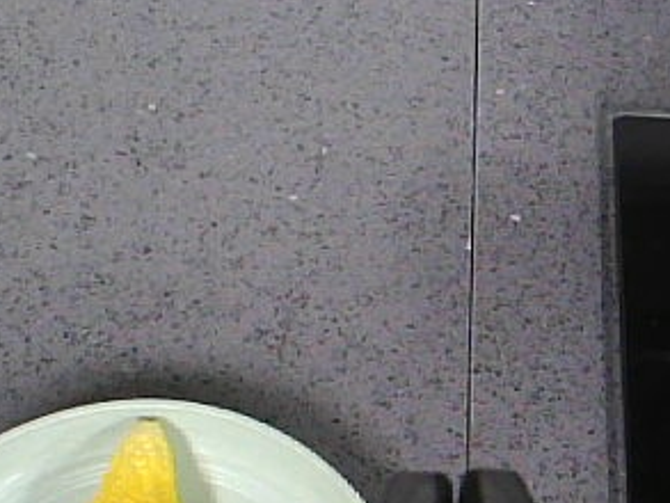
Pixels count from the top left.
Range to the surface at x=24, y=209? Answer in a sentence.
Relative to the camera, the surface at x=24, y=209 sits at a depth of 46.2cm.

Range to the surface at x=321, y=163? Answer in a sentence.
Relative to the camera, the surface at x=321, y=163 sits at a depth of 47.0cm.

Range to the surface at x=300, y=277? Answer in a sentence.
Relative to the camera, the surface at x=300, y=277 sits at a depth of 44.7cm.

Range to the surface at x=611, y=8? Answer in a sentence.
Relative to the camera, the surface at x=611, y=8 sits at a depth of 50.1cm.

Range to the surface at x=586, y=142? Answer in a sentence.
Relative to the camera, the surface at x=586, y=142 sits at a depth of 47.3cm.

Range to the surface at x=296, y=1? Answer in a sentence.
Relative to the camera, the surface at x=296, y=1 sits at a depth of 50.4cm.

